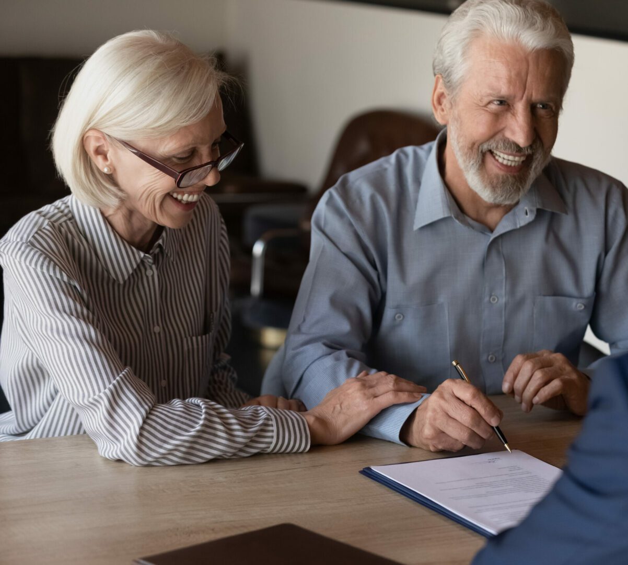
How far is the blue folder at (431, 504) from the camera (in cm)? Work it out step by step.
Opposite edges: (362, 468), (491, 535)
Actual size: about 17.4 cm
Size in pixels = sqrt((491 - 362)^2 + (535 - 468)^2) = 145 px
Focal length: about 1370 px
Depth = focal length * actual size / size in pixels = 1370 * 17.4 / 145 = 164.4 cm
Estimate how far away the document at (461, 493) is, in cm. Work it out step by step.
Opposite edges: (362, 472), (561, 471)
Actual size: about 24.4 cm
Size in pixels = sqrt((561 - 362)^2 + (472 - 471)^2) = 199 px
Depth = focal length * actual size / size in pixels = 1370 * 24.4 / 199 = 168.0 cm
